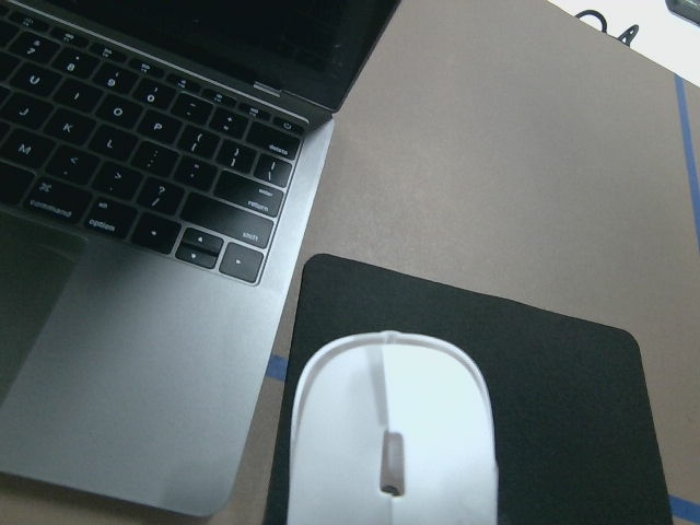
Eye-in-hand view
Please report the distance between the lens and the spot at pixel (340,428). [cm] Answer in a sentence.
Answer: The spot at pixel (340,428) has a depth from the camera of 20.1 cm.
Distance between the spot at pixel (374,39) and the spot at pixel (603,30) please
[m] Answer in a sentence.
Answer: The spot at pixel (603,30) lies at a distance from the spot at pixel (374,39) of about 0.445 m.
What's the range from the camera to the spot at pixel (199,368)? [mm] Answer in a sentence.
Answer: The camera sees the spot at pixel (199,368) at a depth of 202 mm.
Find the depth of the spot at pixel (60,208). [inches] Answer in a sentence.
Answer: From the lens, the spot at pixel (60,208) is about 8.2 in away.
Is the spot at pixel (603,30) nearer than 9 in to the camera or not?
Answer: no
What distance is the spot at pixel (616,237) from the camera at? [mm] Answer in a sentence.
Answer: Relative to the camera, the spot at pixel (616,237) sits at a depth of 341 mm.
